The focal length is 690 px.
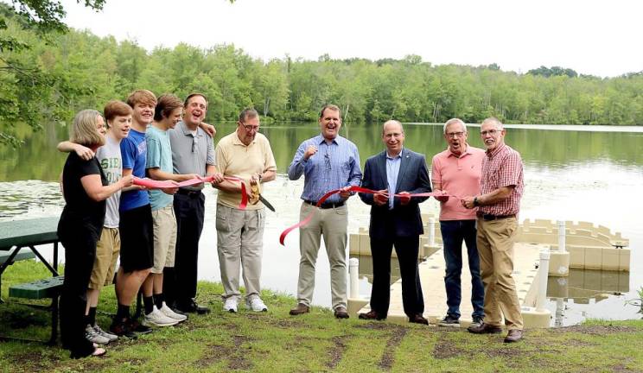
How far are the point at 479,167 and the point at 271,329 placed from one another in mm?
2559

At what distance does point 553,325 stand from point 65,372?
30.1ft

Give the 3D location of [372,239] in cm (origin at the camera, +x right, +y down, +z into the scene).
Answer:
(51, 53, 682)

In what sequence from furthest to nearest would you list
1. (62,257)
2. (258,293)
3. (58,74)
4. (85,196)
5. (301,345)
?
1. (62,257)
2. (58,74)
3. (258,293)
4. (301,345)
5. (85,196)

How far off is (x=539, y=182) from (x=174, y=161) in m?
27.3

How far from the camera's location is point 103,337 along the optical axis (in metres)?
5.55

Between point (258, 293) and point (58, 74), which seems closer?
point (258, 293)

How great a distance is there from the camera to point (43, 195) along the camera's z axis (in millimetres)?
22938

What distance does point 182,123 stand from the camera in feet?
21.9

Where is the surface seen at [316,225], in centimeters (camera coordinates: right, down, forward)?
(-5, 40, 696)

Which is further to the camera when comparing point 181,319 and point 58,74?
point 58,74

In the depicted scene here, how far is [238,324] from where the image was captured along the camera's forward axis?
6.46m

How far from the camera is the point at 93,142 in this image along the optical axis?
16.3ft

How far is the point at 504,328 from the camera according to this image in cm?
680

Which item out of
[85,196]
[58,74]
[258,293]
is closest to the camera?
[85,196]

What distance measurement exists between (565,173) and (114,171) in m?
33.8

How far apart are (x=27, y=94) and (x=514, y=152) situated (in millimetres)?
8683

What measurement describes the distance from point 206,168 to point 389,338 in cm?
249

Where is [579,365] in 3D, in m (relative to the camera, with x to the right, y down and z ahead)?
(2.03, 1.41, 5.41)

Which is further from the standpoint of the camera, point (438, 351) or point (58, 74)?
point (58, 74)

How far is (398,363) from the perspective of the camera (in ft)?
17.7

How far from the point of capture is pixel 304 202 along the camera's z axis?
22.8ft

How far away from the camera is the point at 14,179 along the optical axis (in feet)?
88.6
